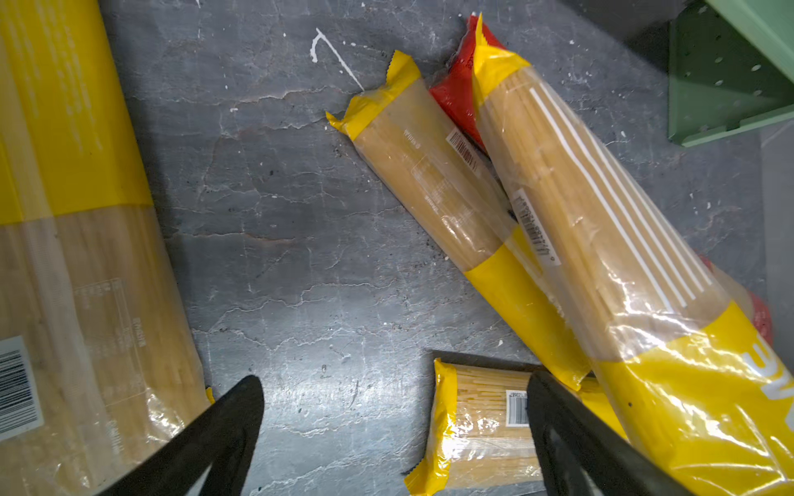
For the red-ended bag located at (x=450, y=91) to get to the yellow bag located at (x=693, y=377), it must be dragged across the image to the right.
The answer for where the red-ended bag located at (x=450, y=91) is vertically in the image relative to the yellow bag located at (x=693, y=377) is up.
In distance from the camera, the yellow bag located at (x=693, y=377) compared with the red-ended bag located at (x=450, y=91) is closer.
